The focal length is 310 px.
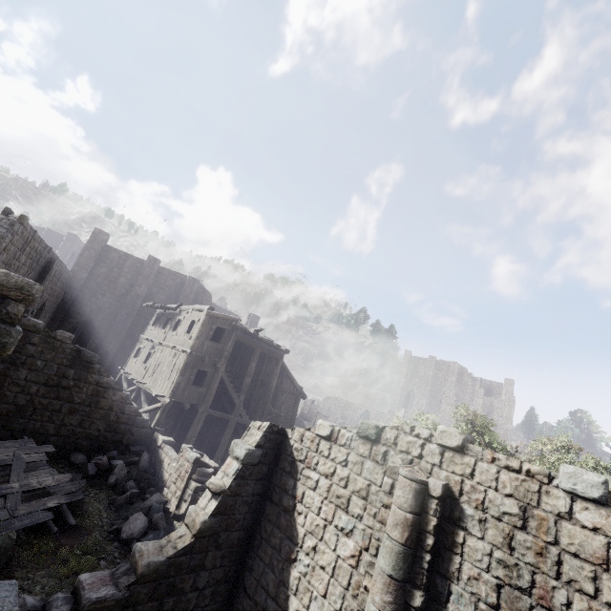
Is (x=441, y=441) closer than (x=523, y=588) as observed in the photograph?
No

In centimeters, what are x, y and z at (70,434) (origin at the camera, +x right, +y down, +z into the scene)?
(-1056, 580, 1370)

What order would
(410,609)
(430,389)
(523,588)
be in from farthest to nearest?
(430,389) > (410,609) > (523,588)

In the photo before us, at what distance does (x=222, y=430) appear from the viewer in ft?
71.4

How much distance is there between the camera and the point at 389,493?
7.18 metres

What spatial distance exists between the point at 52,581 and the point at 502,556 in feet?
34.6

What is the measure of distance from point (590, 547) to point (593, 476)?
1.11 meters

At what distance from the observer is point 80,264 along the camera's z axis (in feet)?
91.1

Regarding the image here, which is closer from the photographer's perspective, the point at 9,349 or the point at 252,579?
the point at 9,349

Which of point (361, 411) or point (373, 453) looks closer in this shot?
point (373, 453)

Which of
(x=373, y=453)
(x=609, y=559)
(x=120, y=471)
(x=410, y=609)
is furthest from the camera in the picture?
(x=120, y=471)

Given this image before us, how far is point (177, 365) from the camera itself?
18.3 meters

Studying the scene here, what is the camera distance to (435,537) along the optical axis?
6379 mm

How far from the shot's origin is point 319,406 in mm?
49156

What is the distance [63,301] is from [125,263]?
19.8ft

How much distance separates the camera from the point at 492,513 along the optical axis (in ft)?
20.0

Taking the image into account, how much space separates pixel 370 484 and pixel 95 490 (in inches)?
445

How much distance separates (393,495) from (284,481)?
3912mm

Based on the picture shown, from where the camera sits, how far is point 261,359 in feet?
79.2

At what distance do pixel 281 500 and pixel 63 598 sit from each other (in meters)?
5.26

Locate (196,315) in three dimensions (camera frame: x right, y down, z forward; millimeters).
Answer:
(-7072, 649, 19766)

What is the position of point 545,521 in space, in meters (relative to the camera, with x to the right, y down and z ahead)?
(4.39, 3.95, 5.58)

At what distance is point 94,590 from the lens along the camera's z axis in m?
6.77
